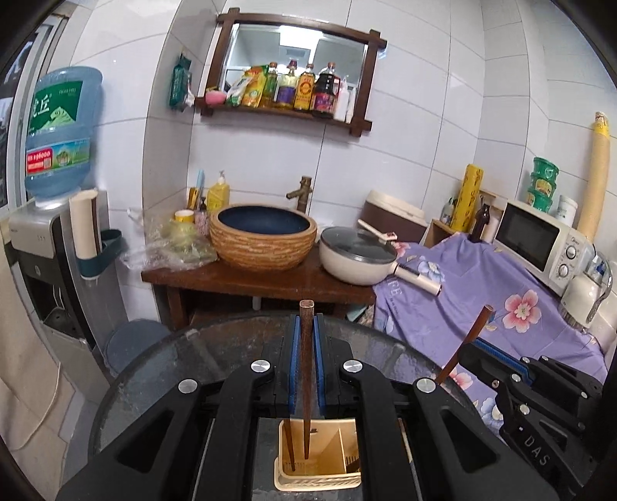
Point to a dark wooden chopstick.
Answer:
(306, 369)

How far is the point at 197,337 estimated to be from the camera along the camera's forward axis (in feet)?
1.565

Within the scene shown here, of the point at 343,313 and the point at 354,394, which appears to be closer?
the point at 354,394

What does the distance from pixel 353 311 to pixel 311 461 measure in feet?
2.001

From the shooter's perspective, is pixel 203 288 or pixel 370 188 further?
pixel 370 188

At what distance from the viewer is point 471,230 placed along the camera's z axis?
0.937 metres

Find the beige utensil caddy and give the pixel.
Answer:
(348, 479)

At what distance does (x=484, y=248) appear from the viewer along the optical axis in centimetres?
83.2

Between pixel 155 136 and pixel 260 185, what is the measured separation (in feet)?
1.738

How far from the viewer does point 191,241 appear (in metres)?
0.734

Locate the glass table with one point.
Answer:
(184, 366)

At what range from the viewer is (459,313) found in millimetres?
692

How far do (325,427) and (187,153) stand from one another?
43.40 inches

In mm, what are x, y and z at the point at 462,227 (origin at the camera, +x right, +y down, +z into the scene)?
(788, -164, 1016)

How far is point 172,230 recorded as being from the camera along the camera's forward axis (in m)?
0.707

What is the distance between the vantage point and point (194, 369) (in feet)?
1.313

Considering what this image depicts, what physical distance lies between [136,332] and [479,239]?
151.2cm

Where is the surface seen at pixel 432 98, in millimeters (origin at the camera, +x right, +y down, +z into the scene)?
(645, -833, 887)

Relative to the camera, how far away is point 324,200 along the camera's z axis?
1092 mm

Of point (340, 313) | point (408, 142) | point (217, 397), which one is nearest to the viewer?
point (217, 397)
